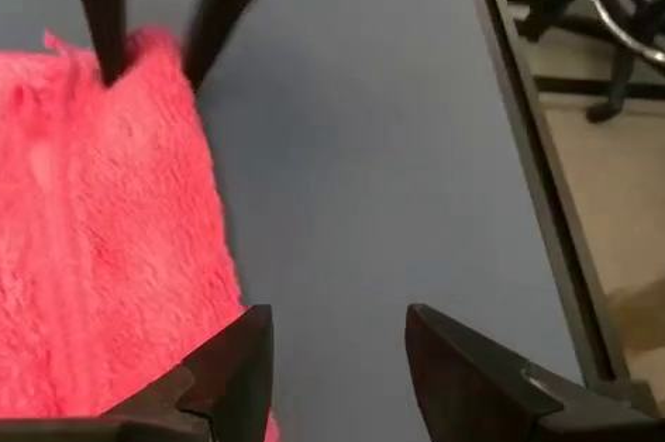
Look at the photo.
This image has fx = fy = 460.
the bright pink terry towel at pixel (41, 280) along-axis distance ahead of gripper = 2.8 centimetres
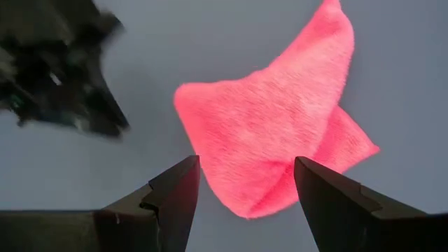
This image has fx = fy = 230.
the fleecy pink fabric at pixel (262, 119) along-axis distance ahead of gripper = 12.6 centimetres
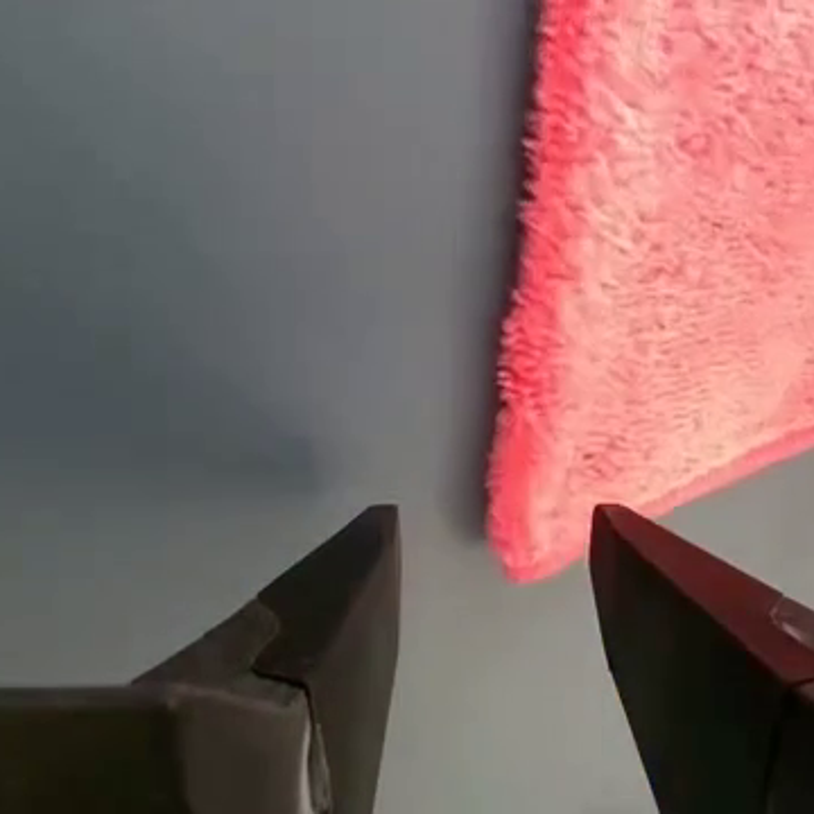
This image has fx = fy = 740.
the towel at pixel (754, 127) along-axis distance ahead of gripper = 5.7 centimetres
